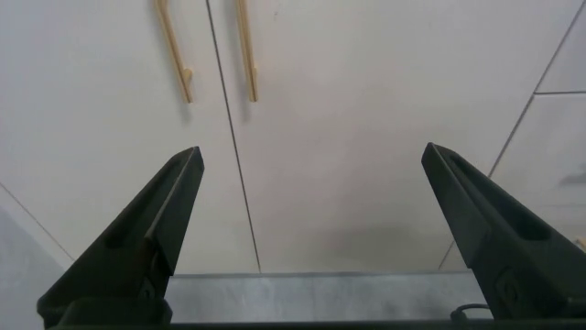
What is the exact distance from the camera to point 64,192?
0.477 m

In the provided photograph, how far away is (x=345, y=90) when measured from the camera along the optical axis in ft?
1.189

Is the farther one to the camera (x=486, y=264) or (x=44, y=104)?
(x=44, y=104)

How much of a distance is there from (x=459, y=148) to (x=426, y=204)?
0.124 m

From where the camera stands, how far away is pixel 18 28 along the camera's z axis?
30.8 centimetres

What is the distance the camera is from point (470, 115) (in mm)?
389

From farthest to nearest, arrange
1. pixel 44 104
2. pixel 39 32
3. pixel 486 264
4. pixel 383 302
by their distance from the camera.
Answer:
pixel 383 302 → pixel 44 104 → pixel 39 32 → pixel 486 264

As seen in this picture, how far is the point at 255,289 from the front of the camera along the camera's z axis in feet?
2.537

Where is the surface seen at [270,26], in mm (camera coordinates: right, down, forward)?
(-21, -148, 310)

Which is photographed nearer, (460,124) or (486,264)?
(486,264)

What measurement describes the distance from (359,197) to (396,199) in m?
0.064

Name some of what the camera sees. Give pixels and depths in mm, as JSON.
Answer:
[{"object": "door handles", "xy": [244, 50], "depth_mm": 313}]

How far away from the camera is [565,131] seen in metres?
0.412

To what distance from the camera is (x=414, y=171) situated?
45.7cm

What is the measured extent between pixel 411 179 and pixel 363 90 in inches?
7.25

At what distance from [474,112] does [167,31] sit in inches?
15.00

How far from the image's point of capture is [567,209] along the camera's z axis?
1.748 ft

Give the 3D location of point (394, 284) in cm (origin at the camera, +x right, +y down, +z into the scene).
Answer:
(26.6, 30.1, 76.6)
